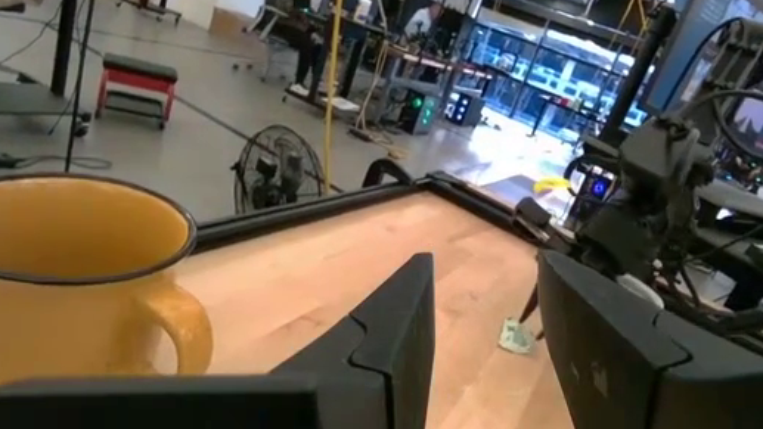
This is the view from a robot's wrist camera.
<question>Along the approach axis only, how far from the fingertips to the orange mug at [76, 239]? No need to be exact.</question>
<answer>15 centimetres.</answer>
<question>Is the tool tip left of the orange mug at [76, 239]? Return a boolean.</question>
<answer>False</answer>
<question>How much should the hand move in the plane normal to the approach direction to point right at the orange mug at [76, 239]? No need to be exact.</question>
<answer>22 centimetres to the left; 7 centimetres down.</answer>
